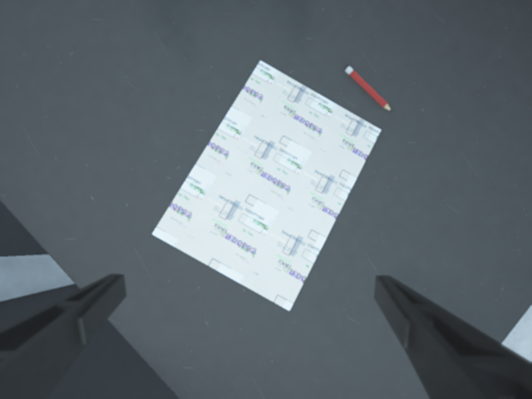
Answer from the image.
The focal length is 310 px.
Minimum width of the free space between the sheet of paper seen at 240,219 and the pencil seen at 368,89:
32 mm
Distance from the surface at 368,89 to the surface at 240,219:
274 mm
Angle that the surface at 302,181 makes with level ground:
0°
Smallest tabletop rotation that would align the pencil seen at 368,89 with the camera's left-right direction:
45°
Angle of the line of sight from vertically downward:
10°
